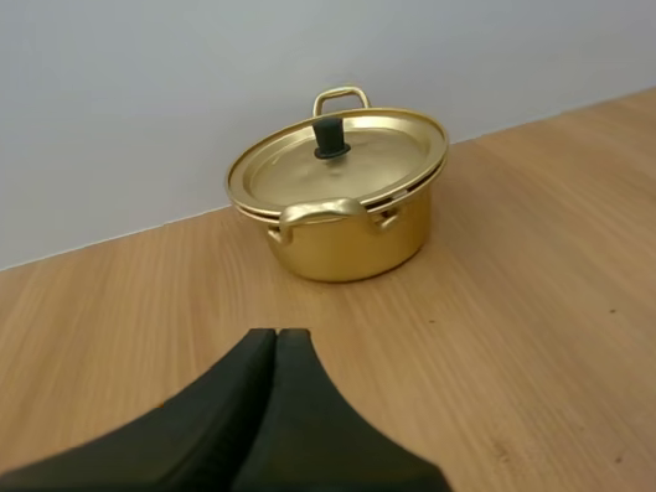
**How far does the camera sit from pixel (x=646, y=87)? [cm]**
52.1 centimeters

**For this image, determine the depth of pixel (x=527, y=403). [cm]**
24.7 centimeters

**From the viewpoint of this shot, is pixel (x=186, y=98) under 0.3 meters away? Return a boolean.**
false

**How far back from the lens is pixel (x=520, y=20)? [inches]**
17.8 inches

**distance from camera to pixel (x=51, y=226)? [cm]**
46.9 centimeters

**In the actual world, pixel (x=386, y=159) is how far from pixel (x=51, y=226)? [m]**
0.339 meters

